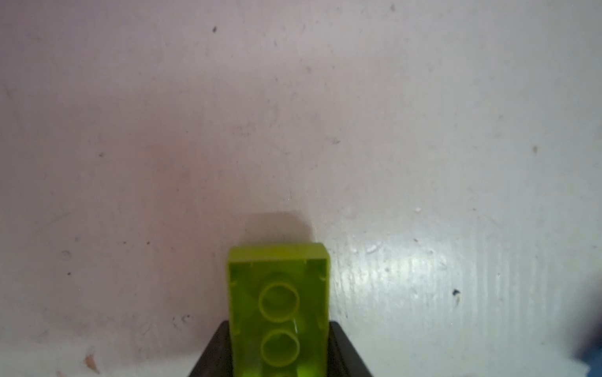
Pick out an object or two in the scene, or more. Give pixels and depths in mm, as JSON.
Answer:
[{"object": "lime green lego", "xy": [279, 325], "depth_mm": 78}]

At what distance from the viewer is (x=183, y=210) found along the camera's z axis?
0.281 feet

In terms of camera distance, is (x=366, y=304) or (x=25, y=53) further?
(x=366, y=304)

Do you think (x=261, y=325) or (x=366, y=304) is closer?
(x=261, y=325)

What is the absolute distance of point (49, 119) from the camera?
7.4cm

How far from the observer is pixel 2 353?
0.087 meters

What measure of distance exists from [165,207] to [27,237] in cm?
4.6

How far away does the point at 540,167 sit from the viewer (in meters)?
0.098

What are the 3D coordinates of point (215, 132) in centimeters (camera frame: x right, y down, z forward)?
(-2.7, -1.6, 8.2)

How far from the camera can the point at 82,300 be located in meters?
0.088

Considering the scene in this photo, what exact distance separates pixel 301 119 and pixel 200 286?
6.5cm

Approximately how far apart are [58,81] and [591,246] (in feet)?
0.624

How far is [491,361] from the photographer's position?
4.56 inches

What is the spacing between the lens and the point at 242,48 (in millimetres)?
77

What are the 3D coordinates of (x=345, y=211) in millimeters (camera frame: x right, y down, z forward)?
(15, 7, 93)

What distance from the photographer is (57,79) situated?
7.2 cm

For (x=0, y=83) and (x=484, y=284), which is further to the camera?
(x=484, y=284)

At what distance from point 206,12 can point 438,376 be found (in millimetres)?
152
